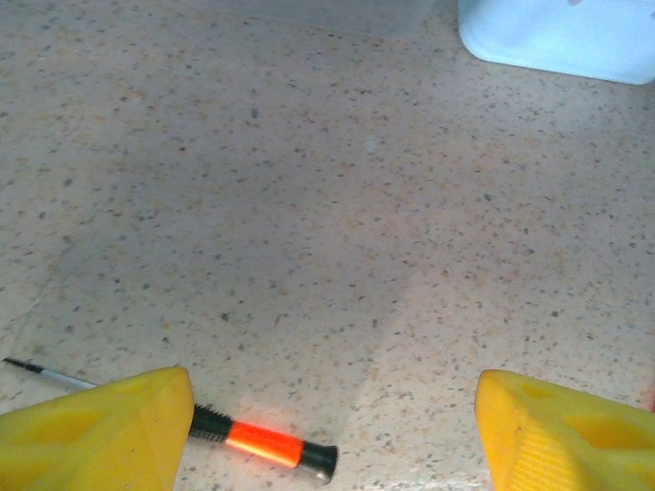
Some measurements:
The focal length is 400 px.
Could you estimate how far the surface at 236,135 is from the camera in inches? Just the number.
=> 8.0
Depth of the surface at 412,17 from the viewer in inches? Just the number.
=> 9.3
What's the z-distance of the orange-handled screwdriver located at 264,442 from the camera in inches? Just the number.
=> 6.7
Depth to the surface at 171,338, please. Use inches. Just the number.
=> 7.1
Is the surface at 151,82 at less than 4in from the camera? True or false?
=> false
